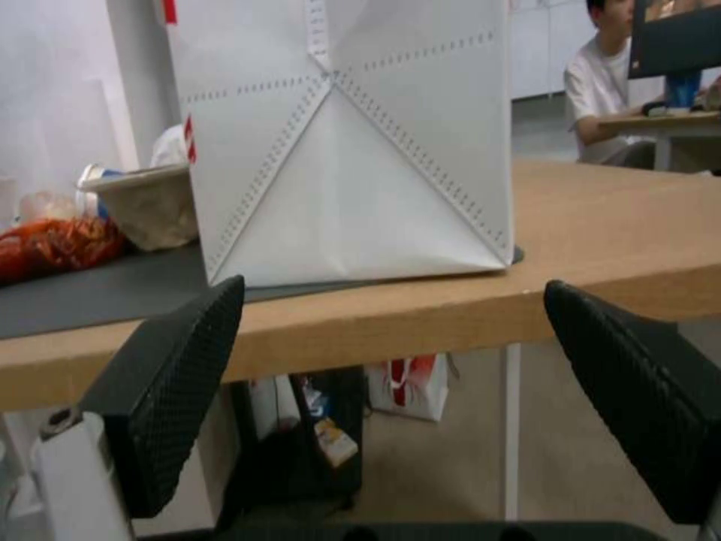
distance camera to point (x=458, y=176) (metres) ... 0.197
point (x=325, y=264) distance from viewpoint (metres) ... 0.227
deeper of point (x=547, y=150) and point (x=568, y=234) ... point (x=547, y=150)
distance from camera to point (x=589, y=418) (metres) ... 1.303
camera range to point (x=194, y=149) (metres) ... 0.230
